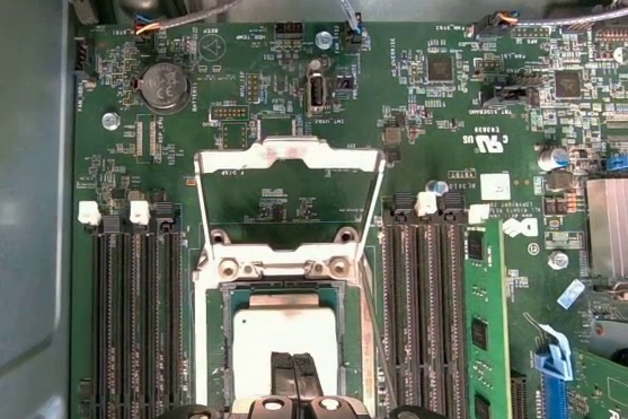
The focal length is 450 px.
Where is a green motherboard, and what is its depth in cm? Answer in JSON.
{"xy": [496, 125], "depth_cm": 19.8}
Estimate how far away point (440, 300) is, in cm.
18.8
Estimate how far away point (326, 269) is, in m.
0.19
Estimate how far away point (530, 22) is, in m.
0.20
